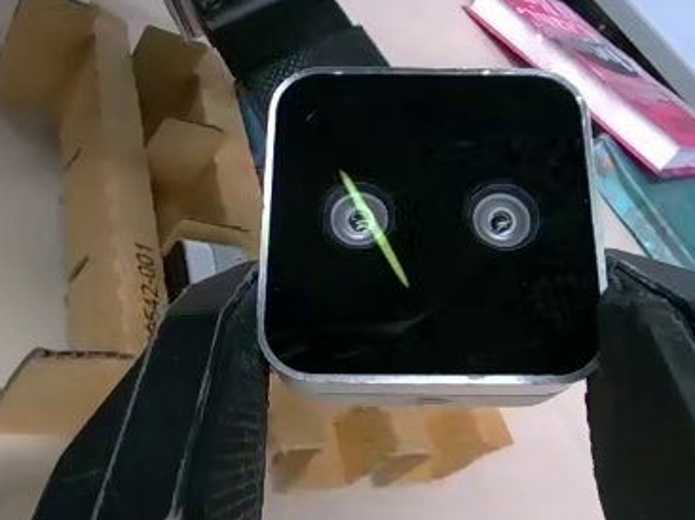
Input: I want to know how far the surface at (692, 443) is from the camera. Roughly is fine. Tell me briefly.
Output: The surface at (692, 443) sits about 7 centimetres away.
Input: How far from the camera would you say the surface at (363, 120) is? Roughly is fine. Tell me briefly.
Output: Estimated at 11 centimetres.
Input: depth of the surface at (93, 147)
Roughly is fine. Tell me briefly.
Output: Somewhere near 25 centimetres.
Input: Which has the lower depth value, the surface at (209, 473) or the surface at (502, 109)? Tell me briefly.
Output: The surface at (209, 473), by the look of it.
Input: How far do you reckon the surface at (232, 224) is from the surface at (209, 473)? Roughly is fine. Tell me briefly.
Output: It's about 19 centimetres.
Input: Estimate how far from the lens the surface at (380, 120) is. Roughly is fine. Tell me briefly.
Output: Its depth is about 11 centimetres.
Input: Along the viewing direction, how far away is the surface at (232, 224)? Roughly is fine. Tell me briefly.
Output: Maybe 25 centimetres.
